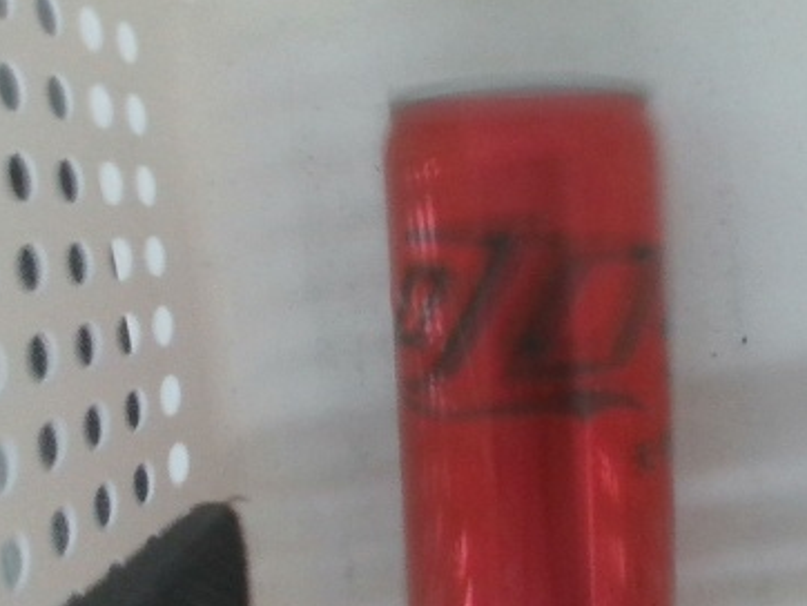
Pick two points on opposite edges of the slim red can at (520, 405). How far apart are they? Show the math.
Real span: about 5.2 cm
Edge pixels: (400, 412), (669, 398)
Span in the image = sqrt((669 - 400)^2 + (412 - 398)^2) = 269 px
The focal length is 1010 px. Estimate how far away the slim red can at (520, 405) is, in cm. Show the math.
Distance from the camera = focal length * real span / span in the image = 1010 * 5.2 / 269 = 19.5 cm
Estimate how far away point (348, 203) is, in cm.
22.6
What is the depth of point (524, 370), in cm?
18.3
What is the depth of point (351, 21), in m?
0.221
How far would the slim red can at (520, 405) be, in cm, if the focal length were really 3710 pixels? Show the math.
Distance from the camera = focal length * real span / span in the image = 3710 * 5.2 / 269 = 71.7 cm
